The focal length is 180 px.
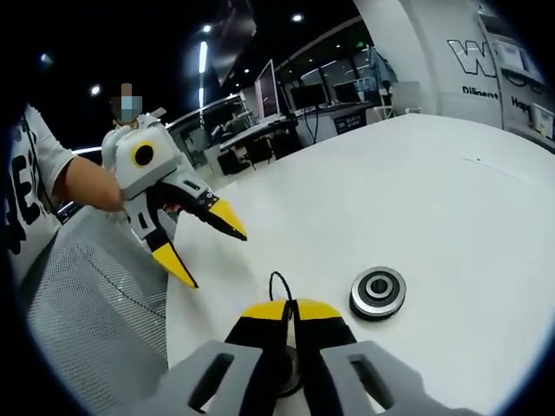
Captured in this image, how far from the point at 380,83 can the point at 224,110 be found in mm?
3724

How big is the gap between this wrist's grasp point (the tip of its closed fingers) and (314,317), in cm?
4.8

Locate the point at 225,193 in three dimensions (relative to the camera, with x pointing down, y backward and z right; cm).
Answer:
(-5.2, -46.3, -15.7)

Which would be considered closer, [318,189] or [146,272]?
[146,272]

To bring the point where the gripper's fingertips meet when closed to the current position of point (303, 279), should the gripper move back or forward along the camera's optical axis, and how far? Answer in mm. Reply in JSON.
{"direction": "forward", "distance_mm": 43}

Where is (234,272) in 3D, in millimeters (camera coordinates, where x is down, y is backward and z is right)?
(71, -206, -60)

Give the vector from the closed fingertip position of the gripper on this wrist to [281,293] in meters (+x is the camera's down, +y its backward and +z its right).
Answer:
(0.014, -0.036, -0.007)

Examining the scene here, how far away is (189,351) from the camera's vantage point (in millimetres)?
123

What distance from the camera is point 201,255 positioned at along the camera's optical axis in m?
0.258

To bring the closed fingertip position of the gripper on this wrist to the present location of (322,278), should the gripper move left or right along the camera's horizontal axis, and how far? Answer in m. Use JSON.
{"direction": "right", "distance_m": 0.031}

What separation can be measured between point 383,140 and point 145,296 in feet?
2.078

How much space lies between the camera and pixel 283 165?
49.9cm

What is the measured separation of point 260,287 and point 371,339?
11.8 cm

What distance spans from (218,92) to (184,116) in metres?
1.090

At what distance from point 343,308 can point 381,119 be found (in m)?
2.273

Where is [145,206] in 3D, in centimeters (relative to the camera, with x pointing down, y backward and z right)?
(-0.7, -15.7, -15.1)

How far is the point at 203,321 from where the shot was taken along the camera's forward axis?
6.03 inches

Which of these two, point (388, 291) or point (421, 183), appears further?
point (421, 183)

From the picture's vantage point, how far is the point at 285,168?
1.534 ft

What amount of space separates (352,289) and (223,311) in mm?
126

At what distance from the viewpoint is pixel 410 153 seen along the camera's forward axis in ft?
1.059

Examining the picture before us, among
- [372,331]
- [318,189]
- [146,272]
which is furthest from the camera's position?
[318,189]

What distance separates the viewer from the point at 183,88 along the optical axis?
9.667 ft

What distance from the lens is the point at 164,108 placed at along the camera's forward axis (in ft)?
10.797

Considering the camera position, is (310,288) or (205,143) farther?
(205,143)

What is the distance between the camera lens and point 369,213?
0.705 feet

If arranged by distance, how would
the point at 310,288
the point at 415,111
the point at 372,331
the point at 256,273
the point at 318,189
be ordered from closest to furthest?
the point at 372,331, the point at 310,288, the point at 256,273, the point at 318,189, the point at 415,111
